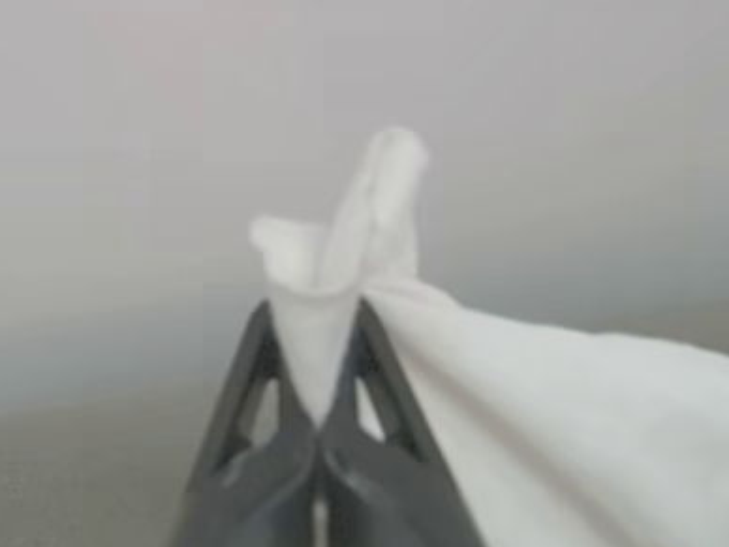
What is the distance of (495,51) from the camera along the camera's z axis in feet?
1.834

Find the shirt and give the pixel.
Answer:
(626, 491)

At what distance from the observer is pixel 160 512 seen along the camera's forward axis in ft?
1.728

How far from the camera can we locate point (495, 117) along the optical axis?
600 mm

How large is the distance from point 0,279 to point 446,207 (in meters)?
0.317

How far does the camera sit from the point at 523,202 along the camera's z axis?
2.185 feet

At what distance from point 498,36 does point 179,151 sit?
211 mm

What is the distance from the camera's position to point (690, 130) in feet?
2.099

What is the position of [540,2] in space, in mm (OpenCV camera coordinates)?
(104, -161, 539)

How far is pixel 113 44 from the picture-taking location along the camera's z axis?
1.669 ft

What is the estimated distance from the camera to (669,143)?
0.648m

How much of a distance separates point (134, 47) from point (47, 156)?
0.100m

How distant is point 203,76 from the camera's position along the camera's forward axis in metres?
0.537

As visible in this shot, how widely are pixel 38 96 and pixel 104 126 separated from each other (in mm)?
44

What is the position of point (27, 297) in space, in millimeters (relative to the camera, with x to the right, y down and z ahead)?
(-242, 17, 656)
